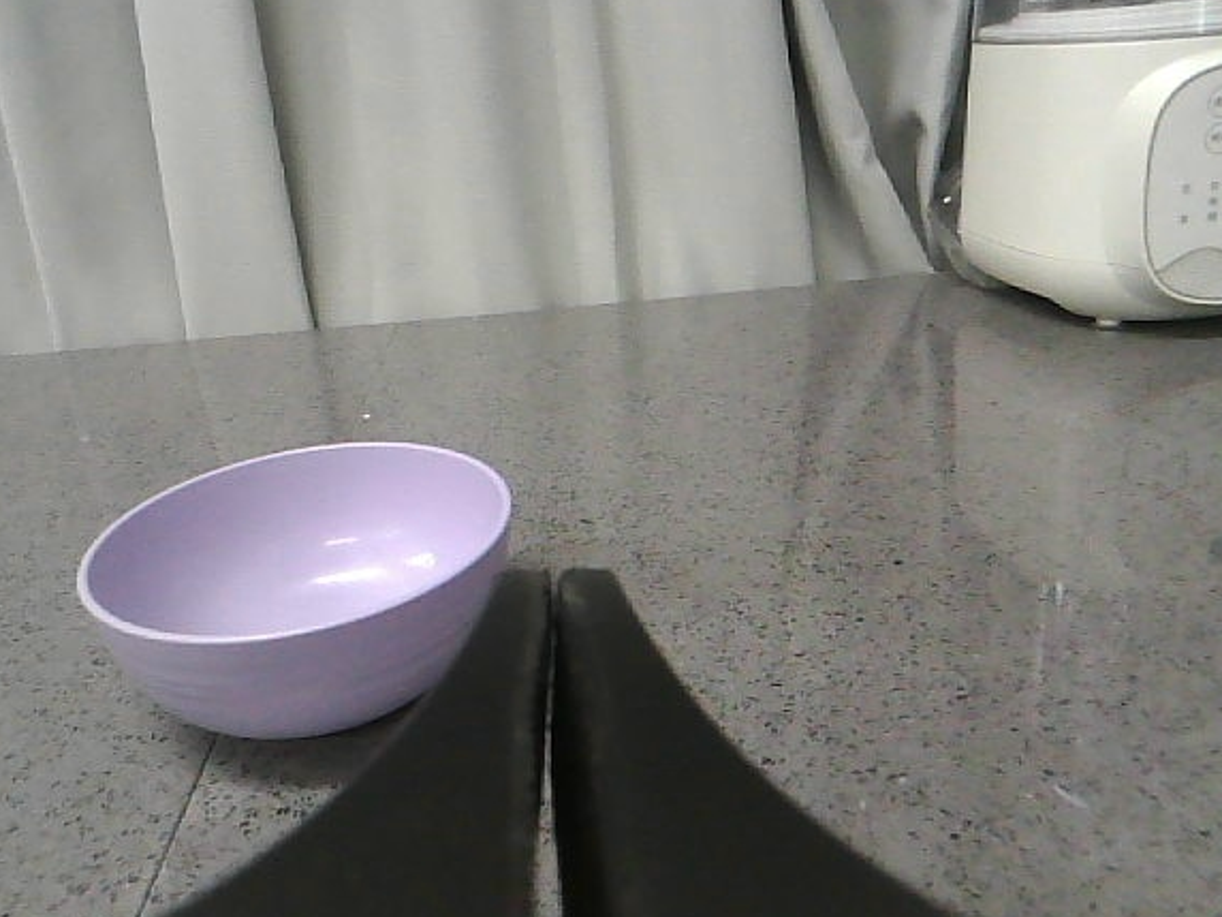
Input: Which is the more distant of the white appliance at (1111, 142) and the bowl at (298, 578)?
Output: The white appliance sits farther back.
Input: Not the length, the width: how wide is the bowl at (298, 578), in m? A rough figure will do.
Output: Roughly 0.12 meters.
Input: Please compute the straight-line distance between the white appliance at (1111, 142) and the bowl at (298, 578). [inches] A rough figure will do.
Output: They're about 19 inches apart.
